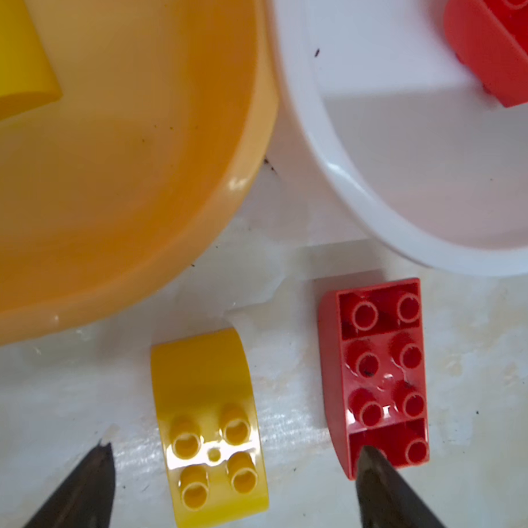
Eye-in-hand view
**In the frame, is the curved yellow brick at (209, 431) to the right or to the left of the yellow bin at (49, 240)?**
right

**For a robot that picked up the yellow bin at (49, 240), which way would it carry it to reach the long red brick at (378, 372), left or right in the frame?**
right

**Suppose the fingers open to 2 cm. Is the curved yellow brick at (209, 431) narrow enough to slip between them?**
no

